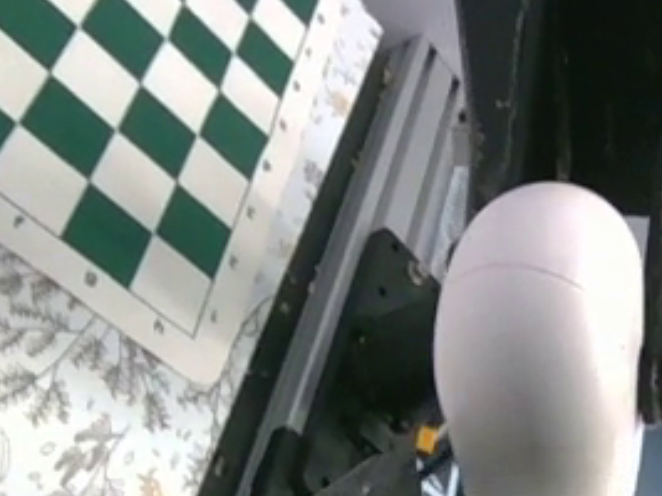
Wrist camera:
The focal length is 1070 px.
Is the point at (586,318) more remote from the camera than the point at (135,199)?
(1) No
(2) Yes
(1)
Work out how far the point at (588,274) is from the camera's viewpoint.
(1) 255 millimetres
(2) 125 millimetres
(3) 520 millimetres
(2)
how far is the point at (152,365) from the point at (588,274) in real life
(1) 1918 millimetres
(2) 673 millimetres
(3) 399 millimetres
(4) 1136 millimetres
(3)
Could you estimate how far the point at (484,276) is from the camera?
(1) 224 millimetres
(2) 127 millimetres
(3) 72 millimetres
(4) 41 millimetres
(2)
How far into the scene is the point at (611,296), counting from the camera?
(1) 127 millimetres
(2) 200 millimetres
(1)
